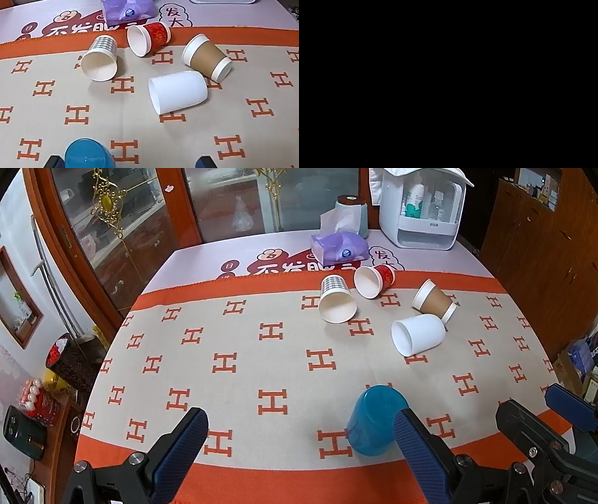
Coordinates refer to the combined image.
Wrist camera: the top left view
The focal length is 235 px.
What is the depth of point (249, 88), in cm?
43.2
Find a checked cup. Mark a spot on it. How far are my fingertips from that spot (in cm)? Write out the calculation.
Where the fingertips would meet: at (131, 162), depth ≈ 12.9 cm
Checked cup: at (100, 61), depth ≈ 46.6 cm
Forward = object depth - fingertip depth = 46.6 - 12.9 = 33.7 cm
Right of the fingertips ≈ -6.1 cm
Down from the fingertips ≈ -10.9 cm
Distance = sqrt(forward^2 + right^2 + down^2) = sqrt(33.7^2 + (-6.1)^2 + (-10.9)^2) = 35.9 cm
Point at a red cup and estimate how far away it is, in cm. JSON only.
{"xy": [148, 36], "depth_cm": 47.9}
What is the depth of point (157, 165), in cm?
35.4
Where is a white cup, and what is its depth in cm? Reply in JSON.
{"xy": [176, 91], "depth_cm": 38.3}
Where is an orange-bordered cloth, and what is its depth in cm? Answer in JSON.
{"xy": [167, 133], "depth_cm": 39.0}
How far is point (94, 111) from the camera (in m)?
0.44
